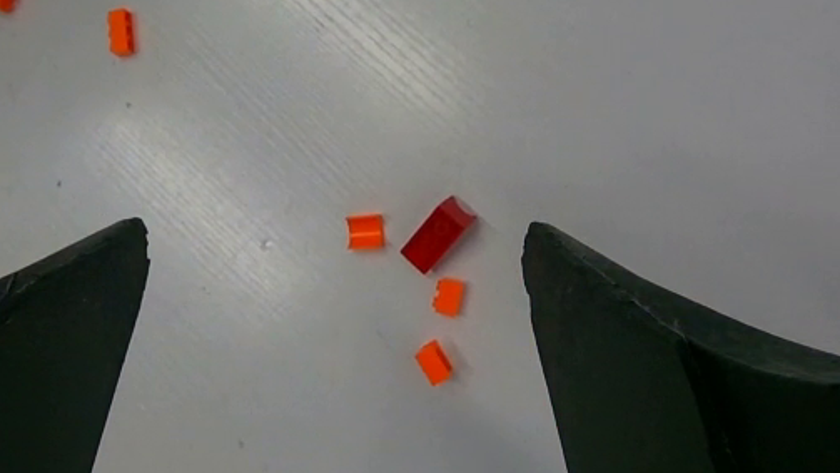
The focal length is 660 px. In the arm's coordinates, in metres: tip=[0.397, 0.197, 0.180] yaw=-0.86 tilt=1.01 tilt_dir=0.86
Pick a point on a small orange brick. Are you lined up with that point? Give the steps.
Small orange brick: at (433, 360)
Where the gripper would land, going straight down: (424, 233)
Error right in the image: about 0.003 m
Error up in the image: about -0.056 m
Image right, in the arm's axes = (cos(yaw), sin(yaw)) = (cos(-0.86), sin(-0.86)) = (0.652, -0.758)
Image up, in the arm's axes = (-sin(yaw), cos(yaw)) = (0.758, 0.652)
Move = error right * image right + error up * image up = 0.003 * (0.652, -0.758) + (-0.056) * (0.758, 0.652) = (-0.040, -0.039) m
Target = tip + move = (0.397, 0.197) + (-0.040, -0.039) = (0.357, 0.158) m
Distance to move = sqrt((-0.040)^2 + (-0.039)^2) = 0.056 m
Lined up (within 0.02 m)? 0.056 >= 0.02, so no
